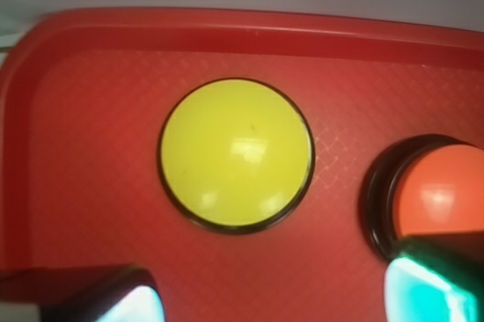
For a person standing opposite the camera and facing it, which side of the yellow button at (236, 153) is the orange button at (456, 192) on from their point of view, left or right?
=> left
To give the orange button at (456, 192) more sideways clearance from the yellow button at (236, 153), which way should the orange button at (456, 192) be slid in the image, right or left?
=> right
